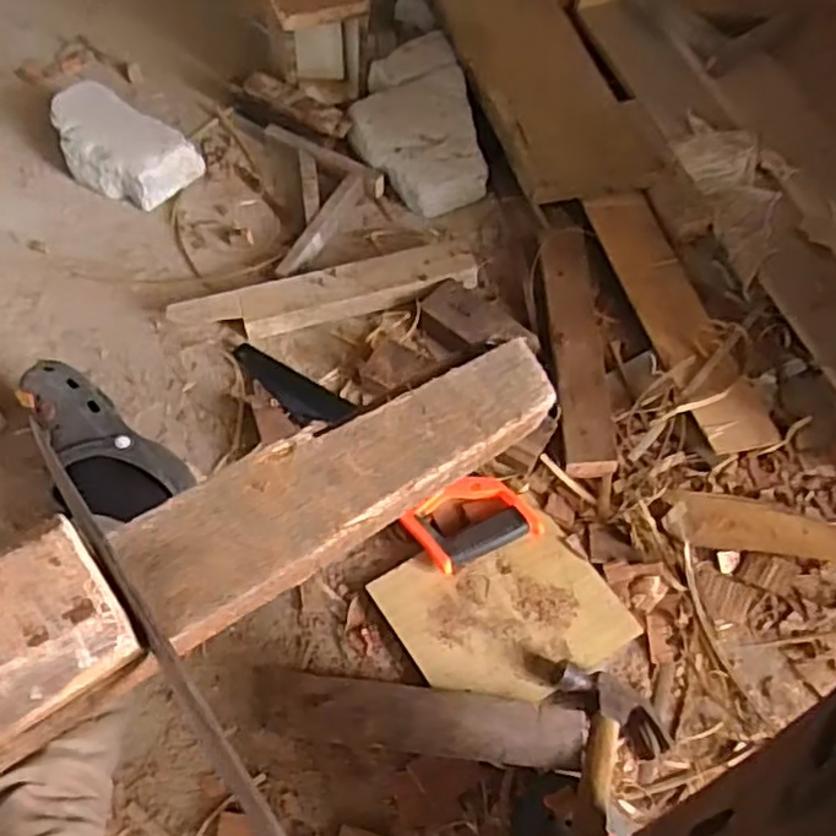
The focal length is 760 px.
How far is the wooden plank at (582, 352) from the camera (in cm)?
93.8
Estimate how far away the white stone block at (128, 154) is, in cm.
107.2
